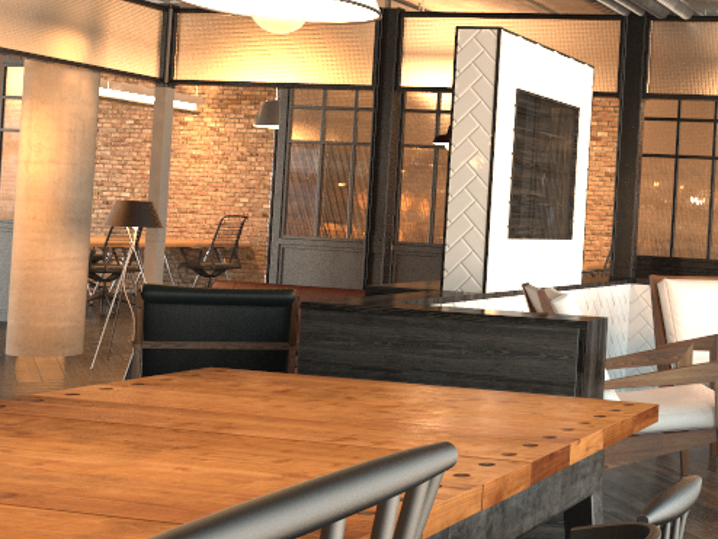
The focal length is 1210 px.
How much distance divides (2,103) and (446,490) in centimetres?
1157

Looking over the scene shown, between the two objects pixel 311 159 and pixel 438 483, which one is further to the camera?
pixel 311 159

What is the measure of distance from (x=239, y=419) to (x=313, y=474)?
21.0 inches

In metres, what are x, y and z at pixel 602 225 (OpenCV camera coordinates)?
(2.68, -0.48, 13.77)

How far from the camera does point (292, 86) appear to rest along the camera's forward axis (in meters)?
10.0

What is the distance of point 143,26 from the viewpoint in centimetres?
1037

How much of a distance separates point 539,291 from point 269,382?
2264 mm

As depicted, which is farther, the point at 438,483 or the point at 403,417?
the point at 403,417

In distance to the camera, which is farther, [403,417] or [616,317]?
[616,317]

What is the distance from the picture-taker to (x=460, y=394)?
283 cm

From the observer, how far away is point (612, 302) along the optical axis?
7637mm

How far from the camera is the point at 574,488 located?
238cm

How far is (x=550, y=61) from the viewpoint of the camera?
6.47 m

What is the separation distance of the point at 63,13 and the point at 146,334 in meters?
4.01

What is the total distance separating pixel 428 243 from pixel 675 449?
228 inches

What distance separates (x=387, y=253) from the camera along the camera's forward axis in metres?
9.68

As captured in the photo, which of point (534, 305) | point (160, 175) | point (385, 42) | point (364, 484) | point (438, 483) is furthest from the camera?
point (160, 175)

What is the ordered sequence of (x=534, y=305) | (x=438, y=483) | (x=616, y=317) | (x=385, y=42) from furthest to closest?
(x=385, y=42) → (x=616, y=317) → (x=534, y=305) → (x=438, y=483)

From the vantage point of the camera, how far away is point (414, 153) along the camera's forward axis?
1074 cm

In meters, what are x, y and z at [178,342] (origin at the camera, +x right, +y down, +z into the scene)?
(-0.80, 0.34, 6.41)

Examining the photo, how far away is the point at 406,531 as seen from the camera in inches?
35.5

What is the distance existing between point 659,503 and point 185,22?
354 inches

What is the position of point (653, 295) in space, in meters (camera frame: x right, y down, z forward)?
(1.64, 0.16, 6.89)
